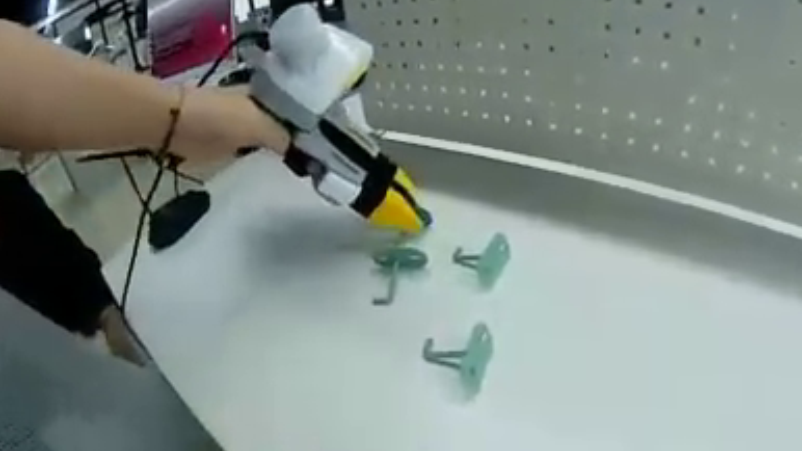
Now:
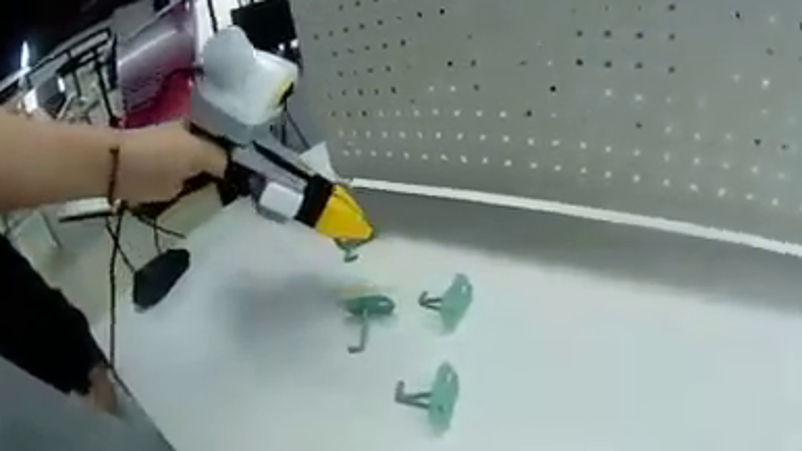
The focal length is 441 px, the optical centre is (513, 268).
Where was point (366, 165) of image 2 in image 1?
[402, 118]
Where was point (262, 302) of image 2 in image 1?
[286, 251]
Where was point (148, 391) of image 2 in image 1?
[161, 338]
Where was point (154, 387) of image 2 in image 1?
[167, 334]
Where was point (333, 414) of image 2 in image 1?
[356, 368]
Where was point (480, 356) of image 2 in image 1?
[516, 318]
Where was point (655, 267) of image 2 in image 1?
[690, 243]
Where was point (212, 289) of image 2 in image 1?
[233, 230]
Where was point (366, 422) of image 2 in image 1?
[390, 379]
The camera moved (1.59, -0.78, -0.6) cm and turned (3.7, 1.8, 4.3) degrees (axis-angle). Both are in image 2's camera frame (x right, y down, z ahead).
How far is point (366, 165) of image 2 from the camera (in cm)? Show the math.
In image 1: (402, 118)
Lens distortion: too large to triangulate
Estimated depth ≈ 51.4 cm
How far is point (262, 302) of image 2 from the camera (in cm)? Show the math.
In image 1: (286, 251)
Lens distortion: too large to triangulate
Estimated depth ≈ 37.4 cm
